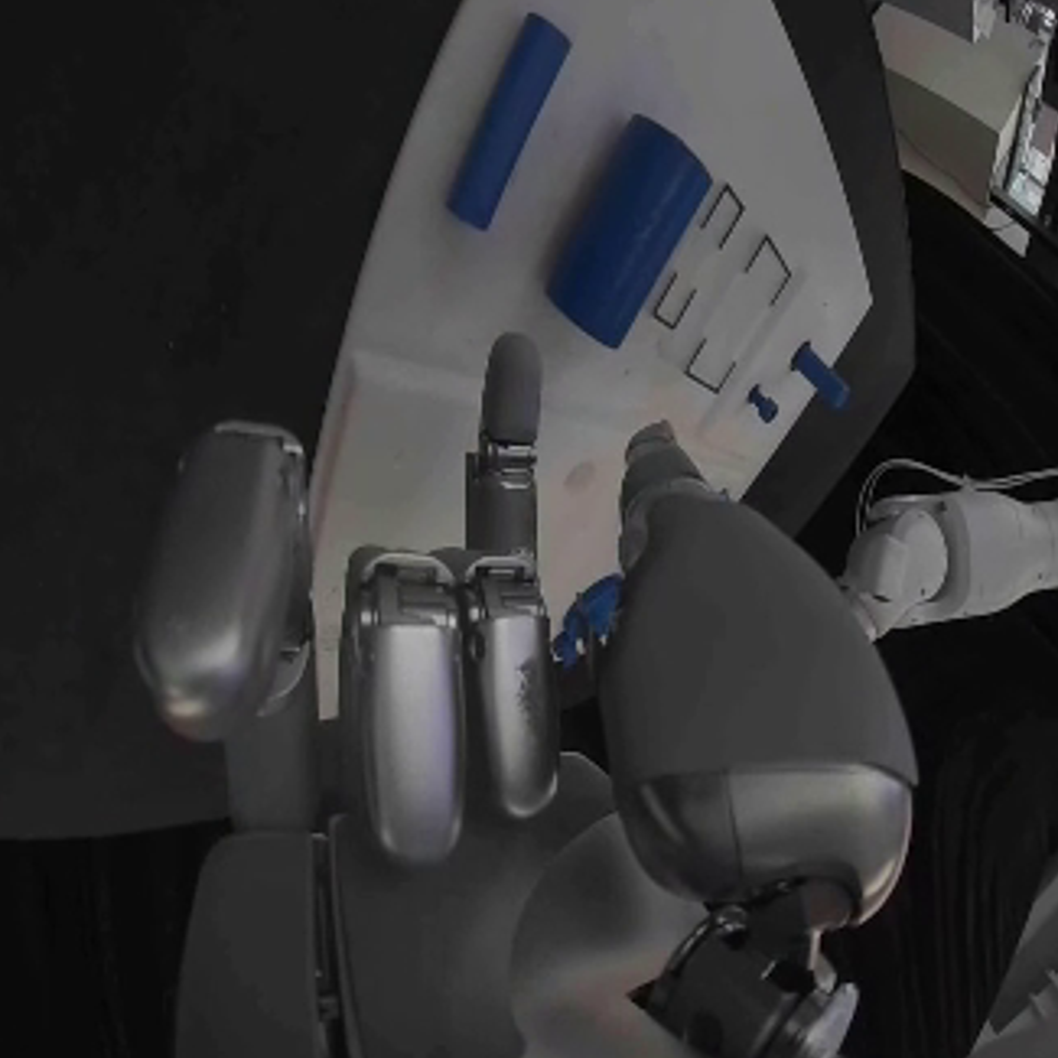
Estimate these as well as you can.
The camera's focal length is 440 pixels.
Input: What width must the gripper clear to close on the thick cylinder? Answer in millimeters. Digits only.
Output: 30
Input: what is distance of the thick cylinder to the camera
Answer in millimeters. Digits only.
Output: 125
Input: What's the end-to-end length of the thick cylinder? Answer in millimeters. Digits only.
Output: 60
